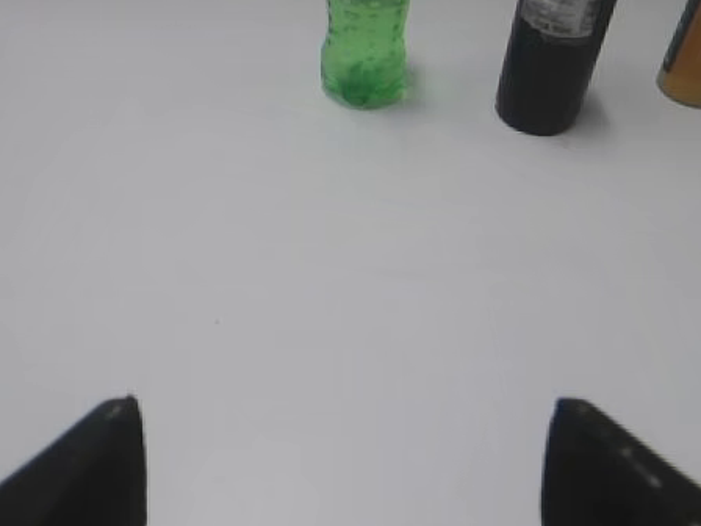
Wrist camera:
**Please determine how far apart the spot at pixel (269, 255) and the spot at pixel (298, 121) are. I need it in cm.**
The distance of the spot at pixel (269, 255) from the spot at pixel (298, 121) is about 12.7cm.

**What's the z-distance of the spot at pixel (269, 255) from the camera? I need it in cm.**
The camera sees the spot at pixel (269, 255) at a depth of 42.2cm.

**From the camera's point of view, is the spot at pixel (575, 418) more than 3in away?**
Yes

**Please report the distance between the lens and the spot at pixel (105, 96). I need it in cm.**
The distance from the camera to the spot at pixel (105, 96) is 51.8cm.

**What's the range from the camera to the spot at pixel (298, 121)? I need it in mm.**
From where the picture was taken, the spot at pixel (298, 121) is about 510mm away.

